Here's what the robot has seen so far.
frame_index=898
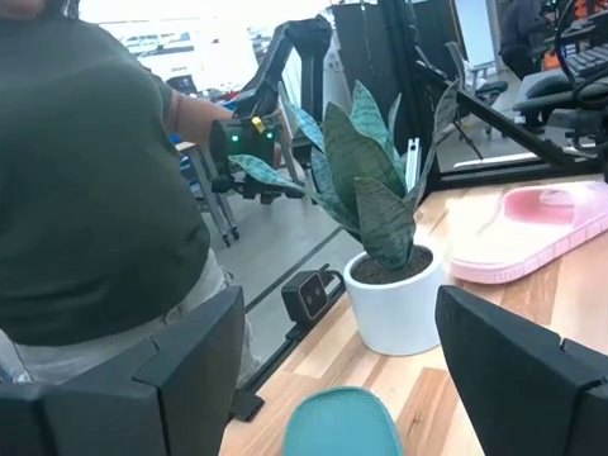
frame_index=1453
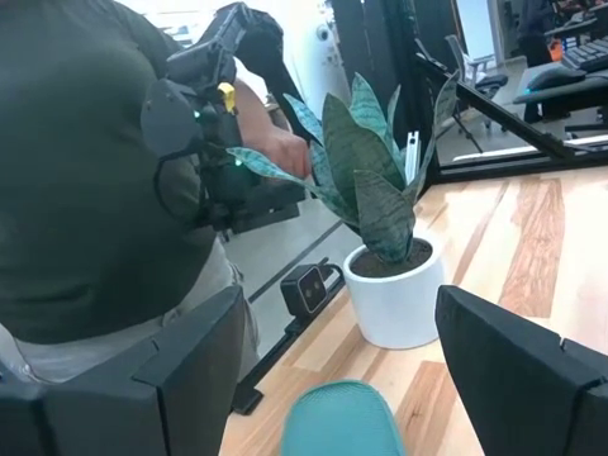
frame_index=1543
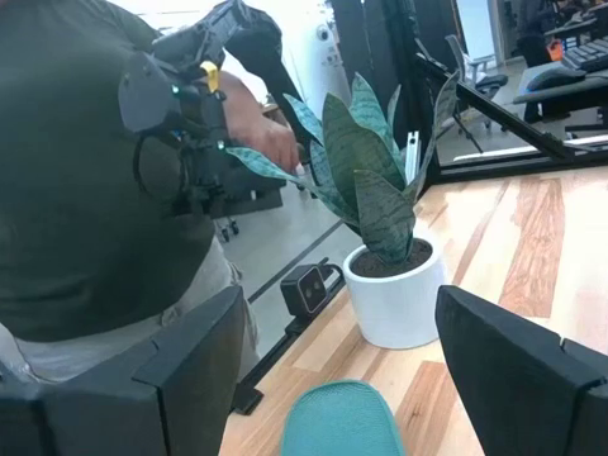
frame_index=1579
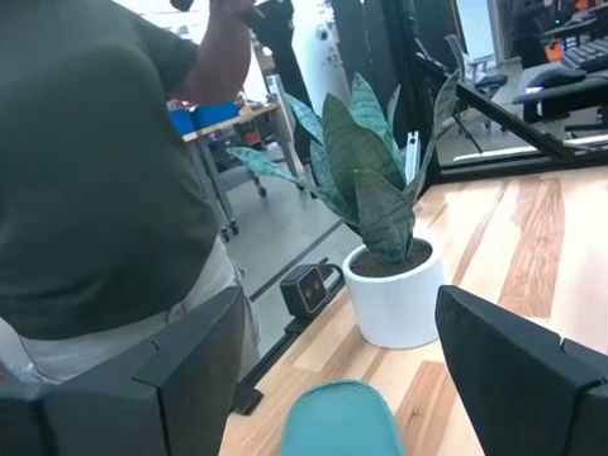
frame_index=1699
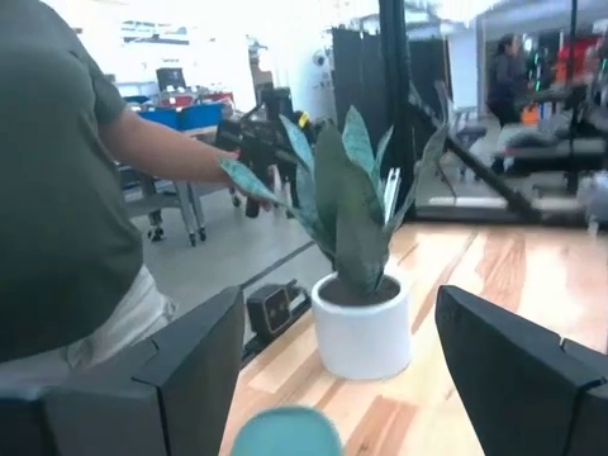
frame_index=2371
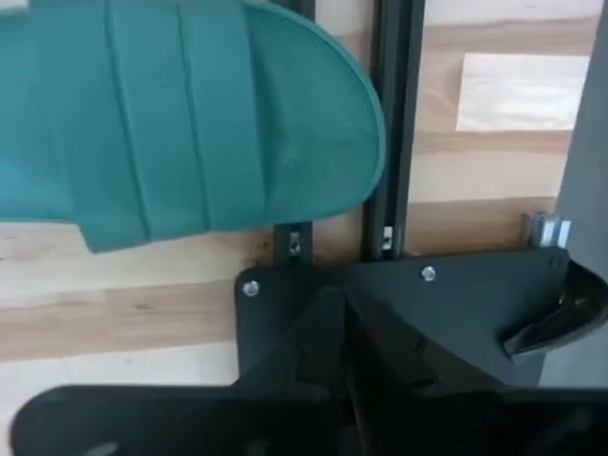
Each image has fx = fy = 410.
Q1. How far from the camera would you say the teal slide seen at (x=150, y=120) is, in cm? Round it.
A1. It's 15 centimetres away.

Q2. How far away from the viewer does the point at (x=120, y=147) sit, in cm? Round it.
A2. 15 centimetres.

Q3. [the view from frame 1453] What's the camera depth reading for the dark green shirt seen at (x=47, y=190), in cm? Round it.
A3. The dark green shirt seen at (x=47, y=190) sits about 41 centimetres away.

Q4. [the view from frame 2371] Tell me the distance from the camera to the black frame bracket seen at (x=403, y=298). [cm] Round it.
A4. Approximately 25 centimetres.

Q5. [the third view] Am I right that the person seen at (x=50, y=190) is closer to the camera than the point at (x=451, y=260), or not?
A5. yes

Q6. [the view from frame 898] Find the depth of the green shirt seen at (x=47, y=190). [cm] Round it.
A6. 45 centimetres or so.

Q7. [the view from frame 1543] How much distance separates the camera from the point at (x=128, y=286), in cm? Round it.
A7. It's about 48 centimetres away.

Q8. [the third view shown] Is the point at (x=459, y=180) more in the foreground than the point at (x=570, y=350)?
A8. no

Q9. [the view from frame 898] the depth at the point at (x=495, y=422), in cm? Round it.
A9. 8 centimetres.

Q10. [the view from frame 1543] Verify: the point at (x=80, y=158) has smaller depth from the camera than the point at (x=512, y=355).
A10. no

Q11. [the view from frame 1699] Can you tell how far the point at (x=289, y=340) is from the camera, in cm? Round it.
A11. 47 centimetres from the camera.

